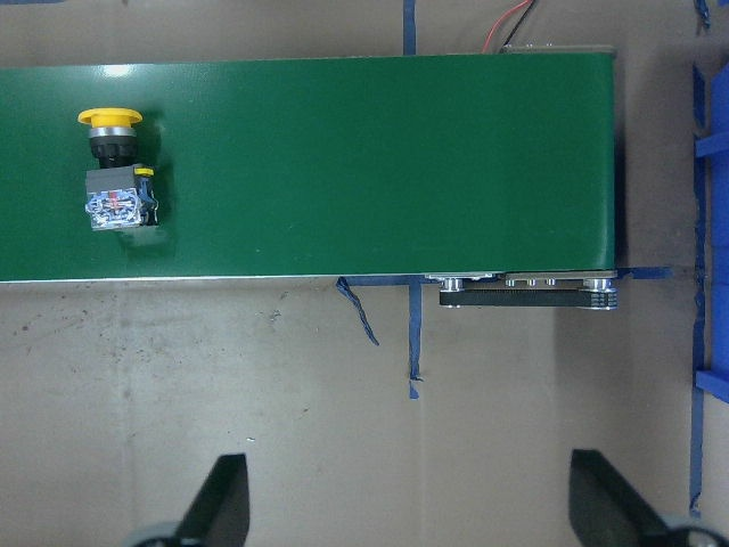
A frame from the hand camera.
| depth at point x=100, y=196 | 35 centimeters |
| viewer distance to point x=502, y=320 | 44 centimeters |
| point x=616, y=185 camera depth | 44 centimeters |
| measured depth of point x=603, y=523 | 12 centimeters |
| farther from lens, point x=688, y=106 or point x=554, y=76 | point x=688, y=106 |
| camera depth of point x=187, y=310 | 45 centimeters |
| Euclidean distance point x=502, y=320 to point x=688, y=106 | 23 centimeters |
